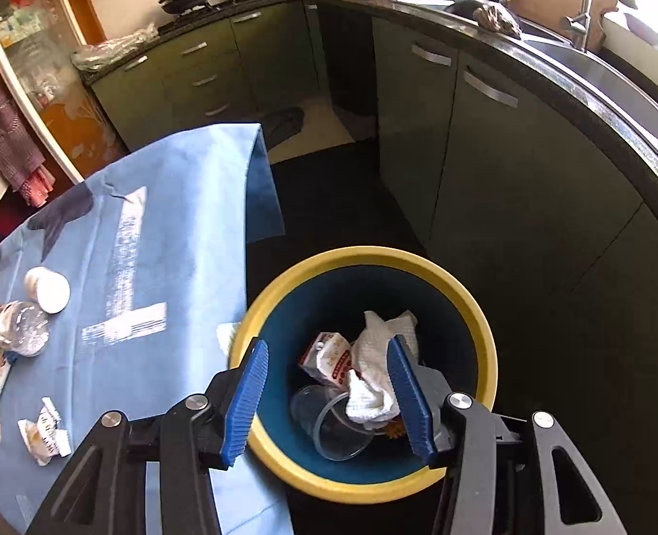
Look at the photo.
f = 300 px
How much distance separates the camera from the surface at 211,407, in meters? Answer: 0.073 m.
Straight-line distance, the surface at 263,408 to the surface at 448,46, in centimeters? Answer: 64.5 cm.
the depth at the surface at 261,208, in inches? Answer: 21.3 in.
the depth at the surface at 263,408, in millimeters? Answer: 247 mm.
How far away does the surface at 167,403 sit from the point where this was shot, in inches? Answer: 7.3 in.
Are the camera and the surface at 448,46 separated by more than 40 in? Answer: No.
